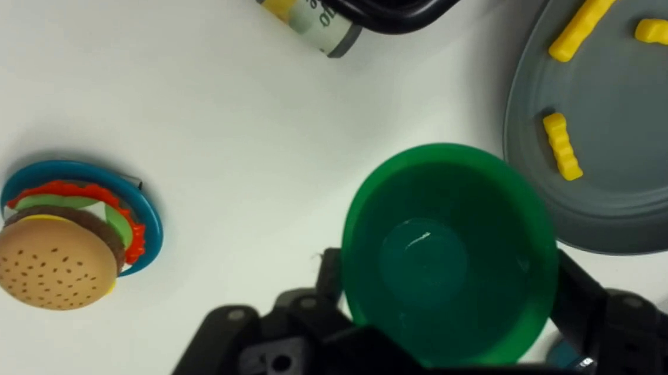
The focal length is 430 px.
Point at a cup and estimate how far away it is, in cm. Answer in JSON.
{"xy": [449, 328], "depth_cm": 16.7}
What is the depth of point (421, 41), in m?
0.259
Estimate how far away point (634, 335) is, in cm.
9.7
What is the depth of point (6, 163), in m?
0.269
